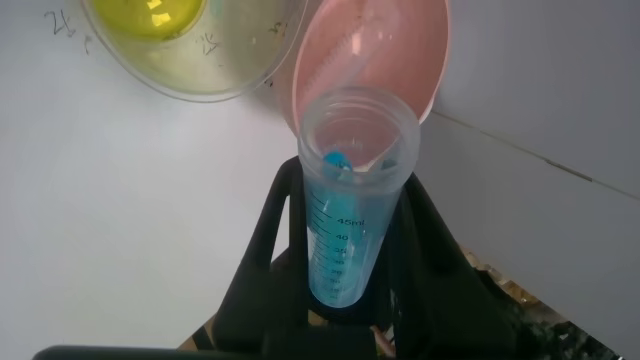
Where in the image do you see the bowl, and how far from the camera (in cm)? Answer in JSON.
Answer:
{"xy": [401, 60], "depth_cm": 28.3}

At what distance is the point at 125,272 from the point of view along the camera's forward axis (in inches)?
10.88

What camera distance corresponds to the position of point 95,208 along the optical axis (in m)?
0.234

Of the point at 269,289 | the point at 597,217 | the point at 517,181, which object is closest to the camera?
the point at 269,289

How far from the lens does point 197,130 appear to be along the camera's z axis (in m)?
0.252

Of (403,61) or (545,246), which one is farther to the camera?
(545,246)

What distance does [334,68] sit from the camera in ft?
0.902

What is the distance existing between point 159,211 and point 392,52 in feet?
0.784

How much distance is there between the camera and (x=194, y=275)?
1.064 ft

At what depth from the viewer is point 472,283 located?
0.074 m

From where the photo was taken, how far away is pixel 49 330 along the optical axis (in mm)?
260

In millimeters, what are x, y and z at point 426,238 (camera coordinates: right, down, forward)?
(29, 15, 87)

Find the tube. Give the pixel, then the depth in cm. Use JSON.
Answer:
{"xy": [349, 230], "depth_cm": 10.8}

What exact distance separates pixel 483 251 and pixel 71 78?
586mm

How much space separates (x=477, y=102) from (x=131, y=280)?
402mm

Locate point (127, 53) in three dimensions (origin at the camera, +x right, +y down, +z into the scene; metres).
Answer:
(-0.117, -0.080, 0.198)

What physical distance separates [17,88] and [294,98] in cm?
15.3

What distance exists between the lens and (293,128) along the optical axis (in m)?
0.214
